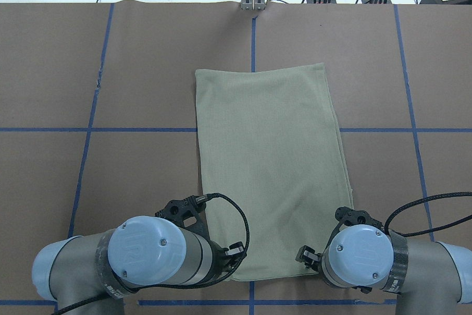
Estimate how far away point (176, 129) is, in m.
0.896
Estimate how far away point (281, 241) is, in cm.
78.7
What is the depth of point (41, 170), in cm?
85.5
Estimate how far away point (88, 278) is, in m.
0.432
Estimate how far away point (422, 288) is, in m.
0.472
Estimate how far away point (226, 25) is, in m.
1.017
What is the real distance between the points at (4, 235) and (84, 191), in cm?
18.8
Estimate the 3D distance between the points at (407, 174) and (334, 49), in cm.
38.8
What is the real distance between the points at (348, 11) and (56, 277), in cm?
96.5
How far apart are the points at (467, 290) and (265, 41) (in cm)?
77.1
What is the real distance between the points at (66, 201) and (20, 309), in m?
0.234
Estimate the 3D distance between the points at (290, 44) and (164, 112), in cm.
38.6
